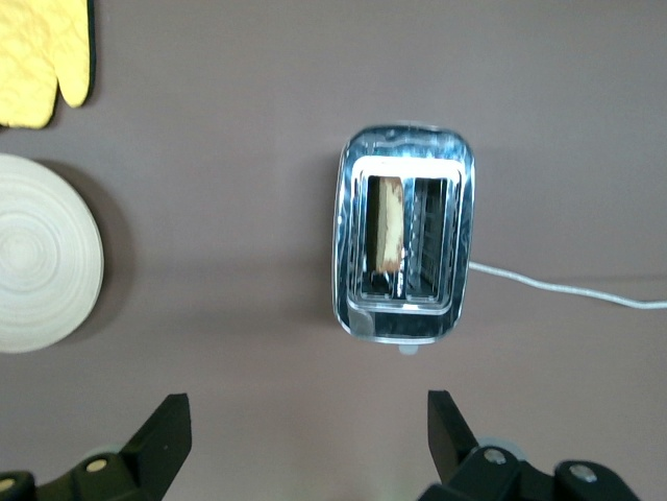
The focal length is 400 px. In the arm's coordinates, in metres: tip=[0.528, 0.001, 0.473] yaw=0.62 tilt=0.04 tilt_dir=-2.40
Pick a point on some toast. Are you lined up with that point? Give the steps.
Toast: pixel (389, 224)
Going straight down, the gripper lands at: (334, 272)
Offset right in the picture: about 0.060 m
Offset up in the picture: about 0.055 m
Picture right, in the arm's axes = (cos(yaw), sin(yaw)) = (cos(0.62), sin(0.62)) = (0.814, 0.581)
Picture up, in the arm's axes = (-sin(yaw), cos(yaw)) = (-0.581, 0.814)
Move = offset right * picture right + offset up * picture up = 0.060 * (0.814, 0.581) + 0.055 * (-0.581, 0.814) = (0.017, 0.080) m
Target = tip + move = (0.528, 0.001) + (0.017, 0.080) = (0.545, 0.081) m
Length of the move = sqrt(0.017^2 + 0.080^2) = 0.082 m
Lined up (within 0.02 m)? 0.082 >= 0.02, so no
